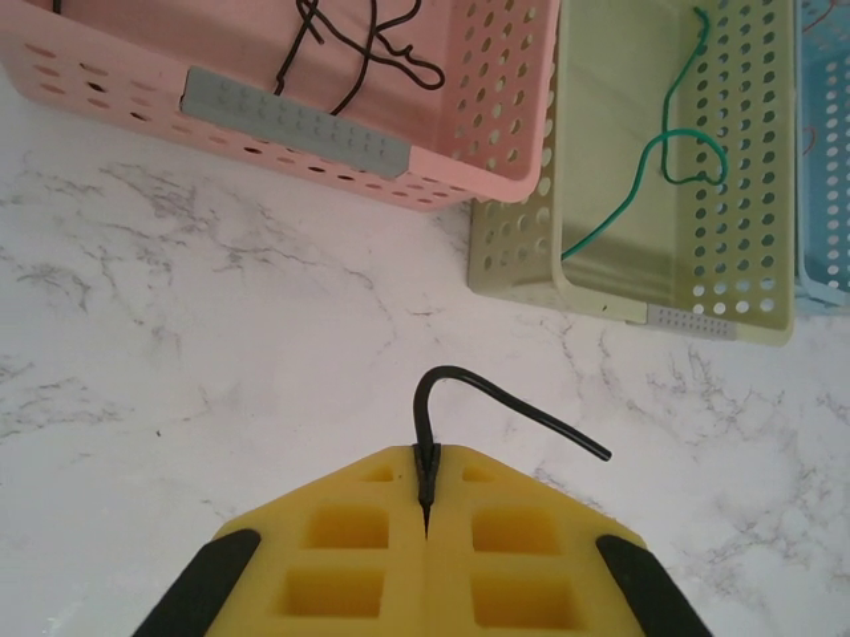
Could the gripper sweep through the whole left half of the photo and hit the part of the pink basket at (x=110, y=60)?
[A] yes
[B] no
[A] yes
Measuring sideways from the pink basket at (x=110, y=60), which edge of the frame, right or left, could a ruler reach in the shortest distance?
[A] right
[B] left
[B] left
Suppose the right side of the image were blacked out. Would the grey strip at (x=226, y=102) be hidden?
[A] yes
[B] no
[B] no
